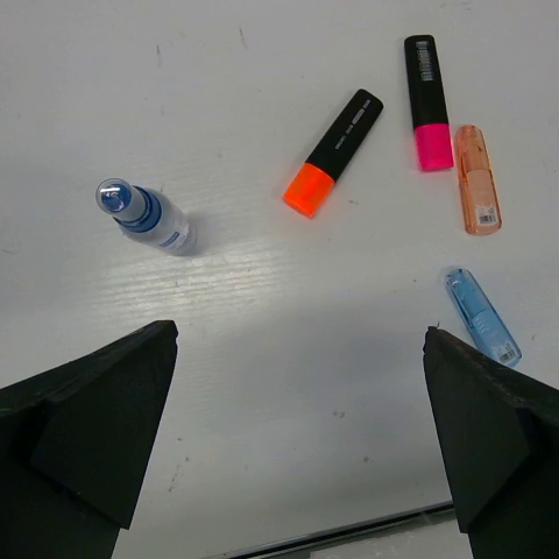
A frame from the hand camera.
Check whether the width of the orange-tipped highlighter at pixel <313, 183> is under 48 mm. Return JSON.

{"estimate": true}

In this image, is the pink-tipped highlighter at pixel <423, 64> narrower than 10 mm? Return JSON.

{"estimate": false}

Kindly provide the distance between the blue-capped bottle at pixel <148, 218> and the orange-tipped highlighter at pixel <313, 183>. Measure in millimetres. Return JSON.

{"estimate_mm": 134}

How big is the pink-tipped highlighter at pixel <423, 64> along its longest side in millimetres? Return JSON.

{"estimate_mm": 105}

What's your best estimate of how long the orange-tipped highlighter at pixel <313, 183> is in millimetres? Return JSON.

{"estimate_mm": 104}

Along the viewing direction, how far away is the pink-tipped highlighter at pixel <423, 64> in millimetres? Return JSON.

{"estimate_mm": 344}

The blue-capped bottle at pixel <148, 218> — depth in millimetres? Return JSON.

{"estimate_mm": 235}

